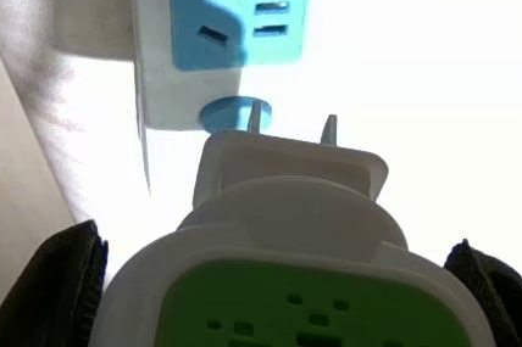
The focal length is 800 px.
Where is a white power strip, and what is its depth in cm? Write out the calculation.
Position in the image: (181, 91)
Opposite edges: (134, 24), (332, 24)
Size in pixels = 332 − 134 = 198 px
Real size ≈ 6.2 cm
Distance from the camera = focal length × real size / size in pixels = 800 × 6.2 / 198 = 25.1 cm
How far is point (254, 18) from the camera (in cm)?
23.9
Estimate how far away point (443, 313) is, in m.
0.095
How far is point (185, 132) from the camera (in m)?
0.266
